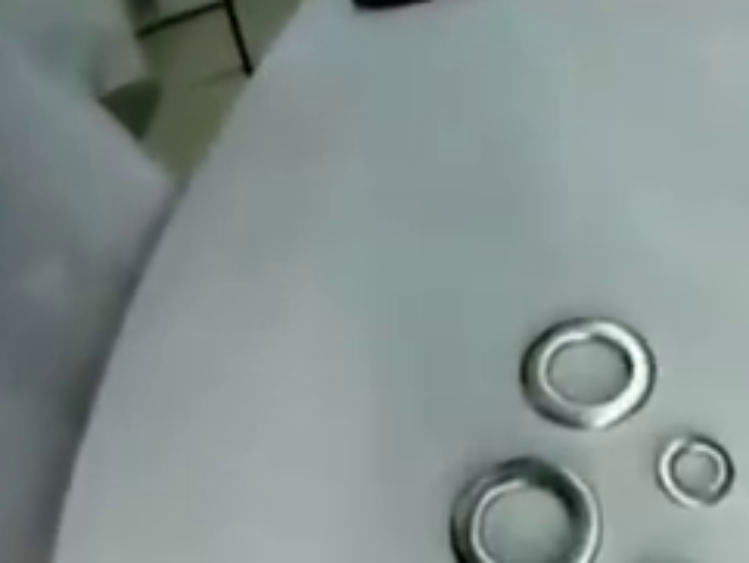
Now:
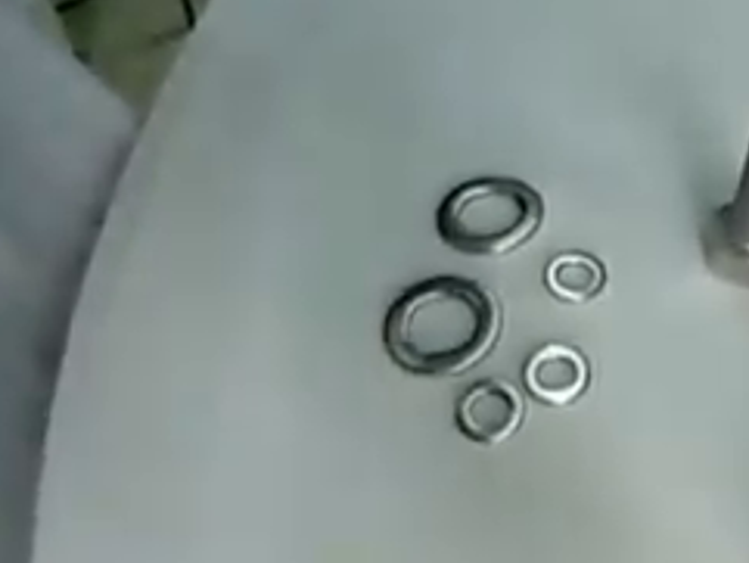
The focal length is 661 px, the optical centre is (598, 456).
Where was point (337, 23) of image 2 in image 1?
[409, 91]
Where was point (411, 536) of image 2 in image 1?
out of view
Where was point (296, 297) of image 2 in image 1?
[342, 460]
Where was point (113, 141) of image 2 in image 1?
[148, 210]
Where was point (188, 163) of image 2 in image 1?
[225, 252]
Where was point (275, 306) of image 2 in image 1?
[315, 469]
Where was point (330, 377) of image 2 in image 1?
out of view
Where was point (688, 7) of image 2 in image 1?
out of view
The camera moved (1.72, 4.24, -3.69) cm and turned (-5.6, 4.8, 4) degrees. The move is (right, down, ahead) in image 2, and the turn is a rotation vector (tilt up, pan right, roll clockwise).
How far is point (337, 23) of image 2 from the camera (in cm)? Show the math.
Same point in image 1: (409, 91)
Lens distortion: too large to triangulate
Depth by eye ≈ 27.2 cm
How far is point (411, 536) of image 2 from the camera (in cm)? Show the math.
Same point in image 1: out of view, so can't triangulate
Depth by eye ≈ 16.5 cm
